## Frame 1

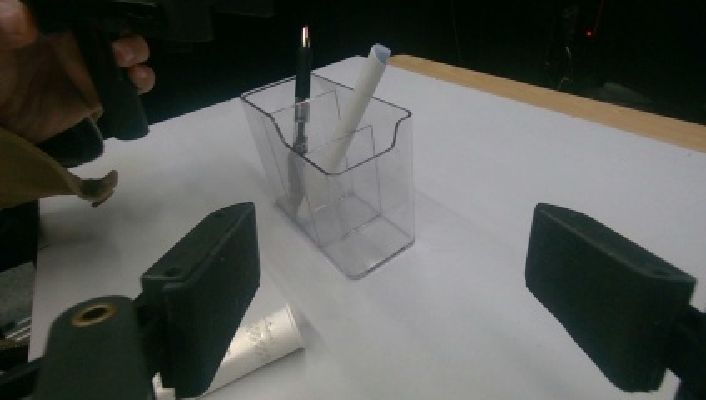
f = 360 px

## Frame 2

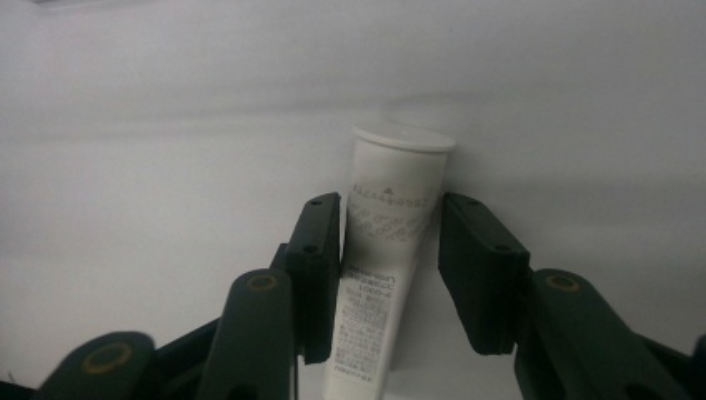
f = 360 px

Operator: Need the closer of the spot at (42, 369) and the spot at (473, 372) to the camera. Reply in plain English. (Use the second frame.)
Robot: The spot at (473, 372), it seems.
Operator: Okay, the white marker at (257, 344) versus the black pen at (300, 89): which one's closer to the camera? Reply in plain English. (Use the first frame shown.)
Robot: Should be the white marker.
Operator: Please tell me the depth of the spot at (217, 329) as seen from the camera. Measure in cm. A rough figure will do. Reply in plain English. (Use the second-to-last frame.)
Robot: It's 7 centimetres away.
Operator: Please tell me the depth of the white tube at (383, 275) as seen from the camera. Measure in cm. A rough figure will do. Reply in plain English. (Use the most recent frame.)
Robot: 8 centimetres or so.
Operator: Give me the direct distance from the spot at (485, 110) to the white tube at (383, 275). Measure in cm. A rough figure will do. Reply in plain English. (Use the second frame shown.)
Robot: Around 5 centimetres.
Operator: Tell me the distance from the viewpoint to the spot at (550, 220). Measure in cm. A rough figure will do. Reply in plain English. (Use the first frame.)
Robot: I'd say 8 centimetres.
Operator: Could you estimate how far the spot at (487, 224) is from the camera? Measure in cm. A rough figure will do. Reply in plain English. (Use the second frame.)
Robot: Close to 8 centimetres.
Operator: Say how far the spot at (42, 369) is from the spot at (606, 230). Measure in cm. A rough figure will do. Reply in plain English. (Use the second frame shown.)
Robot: It's about 27 centimetres.
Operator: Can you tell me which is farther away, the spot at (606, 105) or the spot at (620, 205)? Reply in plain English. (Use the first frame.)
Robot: The farther one is the spot at (606, 105).
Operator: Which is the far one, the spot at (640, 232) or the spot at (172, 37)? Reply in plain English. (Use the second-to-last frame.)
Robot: The spot at (640, 232) is further away.
